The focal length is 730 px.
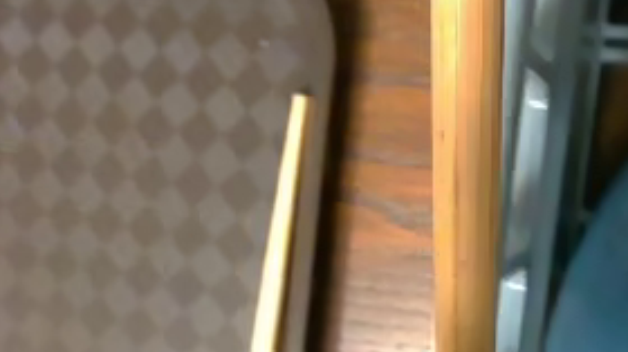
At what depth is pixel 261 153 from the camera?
0.253m

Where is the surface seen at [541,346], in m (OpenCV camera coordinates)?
(0.052, 0.039, 0.157)

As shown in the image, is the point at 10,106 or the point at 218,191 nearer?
the point at 218,191

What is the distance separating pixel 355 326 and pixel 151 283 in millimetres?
78

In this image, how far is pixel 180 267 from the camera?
0.873 feet

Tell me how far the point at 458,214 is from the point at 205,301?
197 millimetres

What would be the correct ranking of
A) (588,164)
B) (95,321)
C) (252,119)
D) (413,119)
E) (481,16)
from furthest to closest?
(95,321) > (252,119) > (413,119) > (588,164) > (481,16)

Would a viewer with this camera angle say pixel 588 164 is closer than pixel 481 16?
No

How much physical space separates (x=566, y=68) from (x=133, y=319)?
18.4 centimetres

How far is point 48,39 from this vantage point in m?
0.291

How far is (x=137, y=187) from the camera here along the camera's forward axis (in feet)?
0.899

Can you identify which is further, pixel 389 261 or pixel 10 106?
pixel 10 106

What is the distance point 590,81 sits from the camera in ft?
0.629

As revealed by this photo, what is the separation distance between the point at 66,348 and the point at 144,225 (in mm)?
59

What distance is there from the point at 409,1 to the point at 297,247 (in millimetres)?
87

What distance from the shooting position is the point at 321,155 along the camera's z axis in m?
0.242

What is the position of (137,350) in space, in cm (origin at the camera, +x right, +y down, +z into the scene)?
(-6.2, 6.4, 27.3)

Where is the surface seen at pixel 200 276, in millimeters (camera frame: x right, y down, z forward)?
(-38, 36, 263)

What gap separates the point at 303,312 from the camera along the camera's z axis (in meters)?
0.244

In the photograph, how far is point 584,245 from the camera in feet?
0.452

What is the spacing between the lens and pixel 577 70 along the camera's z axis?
0.171 metres

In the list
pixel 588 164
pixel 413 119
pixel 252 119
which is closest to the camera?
pixel 588 164
